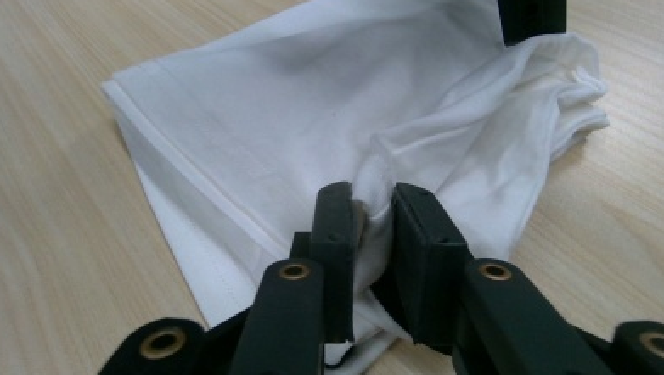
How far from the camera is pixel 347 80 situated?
0.167 metres

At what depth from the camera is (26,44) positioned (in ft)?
0.756

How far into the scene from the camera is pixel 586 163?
0.156 metres

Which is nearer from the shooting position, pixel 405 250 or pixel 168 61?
pixel 405 250

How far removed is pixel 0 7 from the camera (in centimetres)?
25.7

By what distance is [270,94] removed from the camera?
165 millimetres

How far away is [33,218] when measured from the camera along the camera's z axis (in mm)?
157

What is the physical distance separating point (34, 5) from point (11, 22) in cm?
2.2

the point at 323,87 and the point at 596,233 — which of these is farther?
the point at 323,87

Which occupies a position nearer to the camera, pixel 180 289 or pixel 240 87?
pixel 180 289

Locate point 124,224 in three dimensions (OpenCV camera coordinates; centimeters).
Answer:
(-8.5, 1.5, 15.2)

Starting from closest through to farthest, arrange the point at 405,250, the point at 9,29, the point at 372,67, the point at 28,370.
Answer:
the point at 405,250, the point at 28,370, the point at 372,67, the point at 9,29

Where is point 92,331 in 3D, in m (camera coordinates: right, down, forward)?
(-0.083, 0.050, 0.128)

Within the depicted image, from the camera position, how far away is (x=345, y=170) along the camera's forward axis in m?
0.128

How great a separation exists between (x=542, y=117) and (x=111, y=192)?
0.580 feet

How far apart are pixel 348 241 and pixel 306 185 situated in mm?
54

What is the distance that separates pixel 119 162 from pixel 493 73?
0.544ft

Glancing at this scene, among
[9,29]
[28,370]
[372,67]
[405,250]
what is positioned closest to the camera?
[405,250]

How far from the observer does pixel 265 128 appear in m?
0.152

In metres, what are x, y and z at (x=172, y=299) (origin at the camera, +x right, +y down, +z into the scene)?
(-0.057, 0.040, 0.133)

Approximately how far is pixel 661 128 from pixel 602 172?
4.3cm

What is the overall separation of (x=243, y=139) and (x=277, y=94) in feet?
0.103

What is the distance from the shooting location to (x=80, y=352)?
12.4 centimetres
